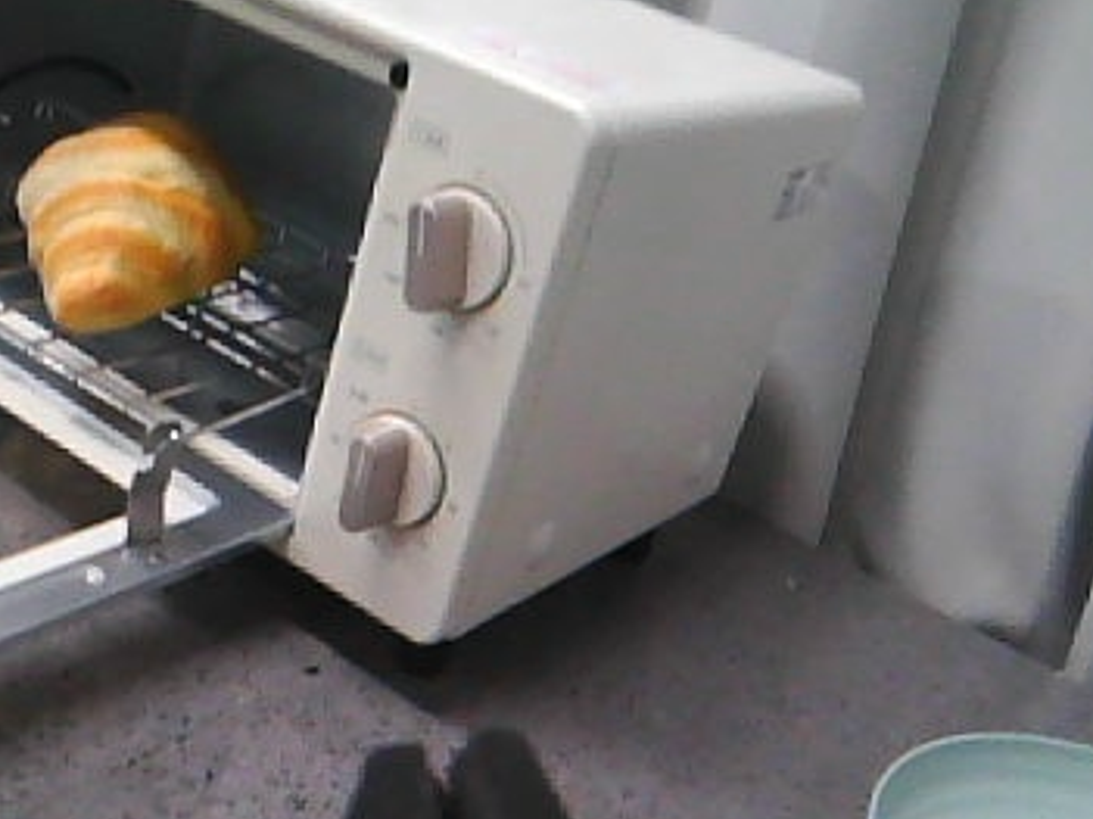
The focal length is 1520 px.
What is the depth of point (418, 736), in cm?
47.8
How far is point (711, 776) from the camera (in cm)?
50.4
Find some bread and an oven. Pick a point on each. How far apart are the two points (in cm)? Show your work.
Bread: at (135, 213), depth ≈ 51.0 cm
Oven: at (493, 172), depth ≈ 42.3 cm
Gap across the image ≈ 11.8 cm
Depth gap = 51.0 - 42.3 = 8.7 cm
Total distance = sqrt(gap across the image^2 + depth gap^2) = sqrt(11.8^2 + 8.7^2) = 14.7 cm
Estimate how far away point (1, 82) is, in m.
0.665
